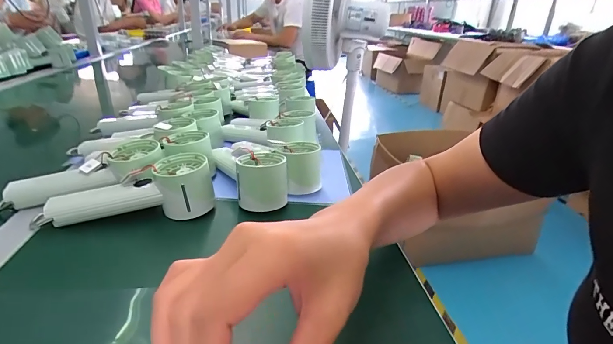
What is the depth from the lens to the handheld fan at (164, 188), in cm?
40.7
